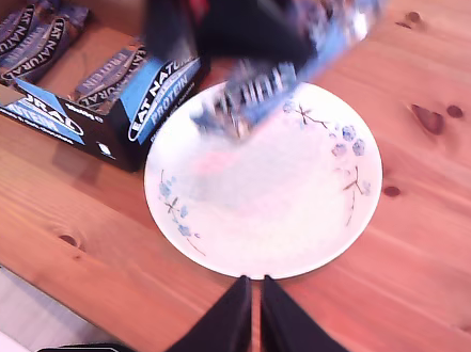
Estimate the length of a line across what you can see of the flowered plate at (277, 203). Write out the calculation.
Physical size ≈ 19.0 cm
Edge pixels: (145, 183), (380, 180)
Apparent size = √((380 − 145)² + (183 − 180)²) = 235 px
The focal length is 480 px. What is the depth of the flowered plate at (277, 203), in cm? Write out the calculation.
Distance from the camera = focal length × physical size ÷ apparent size = 480 × 19.0 ÷ 235 = 38.8 cm
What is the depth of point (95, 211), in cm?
42.2
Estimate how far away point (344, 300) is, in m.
0.375
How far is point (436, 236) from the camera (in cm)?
39.7
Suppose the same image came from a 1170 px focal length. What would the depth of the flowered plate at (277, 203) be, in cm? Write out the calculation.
Distance from the camera = focal length × physical size ÷ apparent size = 1170 × 19.0 ÷ 235 = 94.6 cm
